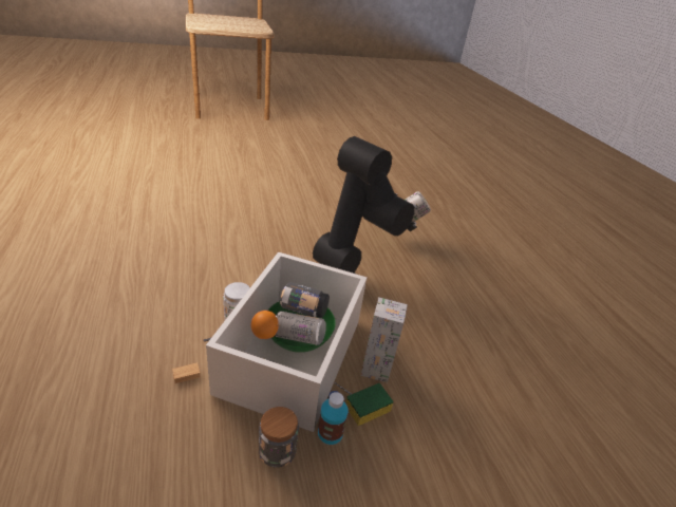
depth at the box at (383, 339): 42 in
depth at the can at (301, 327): 43 in
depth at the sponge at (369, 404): 41 in
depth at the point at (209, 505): 34 in
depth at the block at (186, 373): 42 in
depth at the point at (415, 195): 62 in
